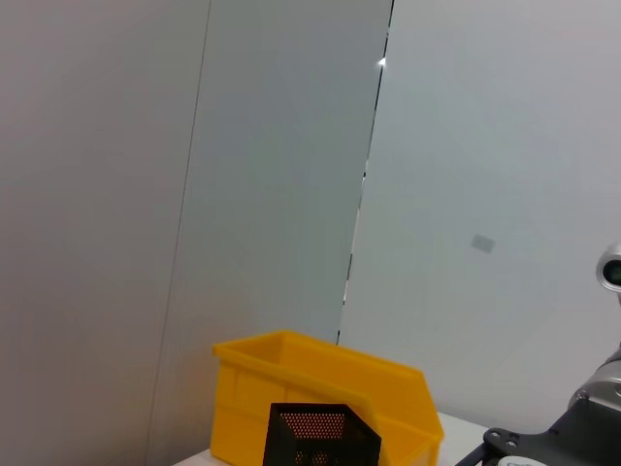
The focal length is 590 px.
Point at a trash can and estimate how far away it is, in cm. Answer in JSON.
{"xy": [292, 389], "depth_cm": 56.5}
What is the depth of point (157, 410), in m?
0.63
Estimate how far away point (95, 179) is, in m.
0.51
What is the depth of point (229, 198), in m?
0.67
